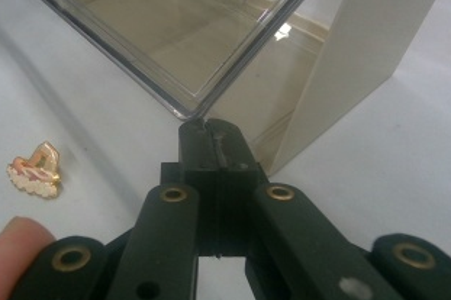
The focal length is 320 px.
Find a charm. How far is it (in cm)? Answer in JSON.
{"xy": [34, 173], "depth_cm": 18.0}
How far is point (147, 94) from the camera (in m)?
0.223
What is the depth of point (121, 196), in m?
0.176
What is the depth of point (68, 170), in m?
0.190
